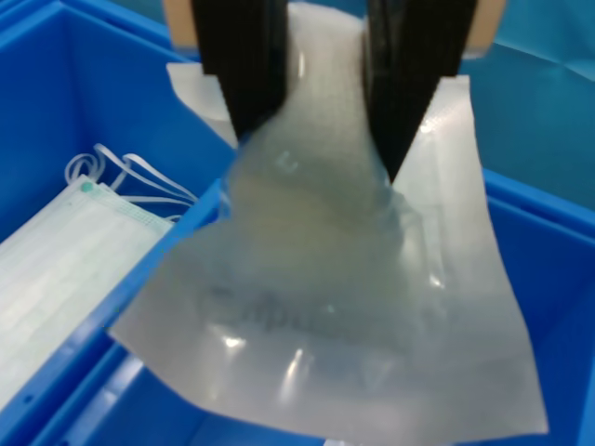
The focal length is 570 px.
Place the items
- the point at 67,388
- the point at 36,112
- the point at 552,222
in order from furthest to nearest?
the point at 36,112
the point at 552,222
the point at 67,388

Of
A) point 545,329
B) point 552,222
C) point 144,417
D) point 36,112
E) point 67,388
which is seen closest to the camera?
point 67,388

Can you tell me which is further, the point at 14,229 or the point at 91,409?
the point at 14,229

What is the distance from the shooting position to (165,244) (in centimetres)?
20.6

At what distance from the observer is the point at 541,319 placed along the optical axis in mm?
269

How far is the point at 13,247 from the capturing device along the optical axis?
319 mm

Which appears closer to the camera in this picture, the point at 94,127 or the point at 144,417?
the point at 144,417

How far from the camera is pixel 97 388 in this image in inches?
6.94

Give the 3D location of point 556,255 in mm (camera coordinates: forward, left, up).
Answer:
(243, -108, -14)

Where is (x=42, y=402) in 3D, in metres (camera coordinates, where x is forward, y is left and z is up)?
(0.165, 0.073, -0.052)

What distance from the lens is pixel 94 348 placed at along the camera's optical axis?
17.6 centimetres

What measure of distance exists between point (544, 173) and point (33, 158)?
0.334 m

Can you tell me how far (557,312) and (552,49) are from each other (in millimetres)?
186

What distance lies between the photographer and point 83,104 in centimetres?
33.5

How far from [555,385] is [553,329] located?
37mm

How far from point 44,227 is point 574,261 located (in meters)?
0.275

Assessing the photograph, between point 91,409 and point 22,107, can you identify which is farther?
point 22,107

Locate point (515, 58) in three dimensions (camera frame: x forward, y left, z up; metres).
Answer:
(0.378, -0.140, 0.107)

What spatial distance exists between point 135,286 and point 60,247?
0.506ft

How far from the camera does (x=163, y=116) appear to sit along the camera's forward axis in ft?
1.030

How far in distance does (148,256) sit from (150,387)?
0.146 feet

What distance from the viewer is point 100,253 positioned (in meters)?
0.324

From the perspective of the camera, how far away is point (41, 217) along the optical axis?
335mm
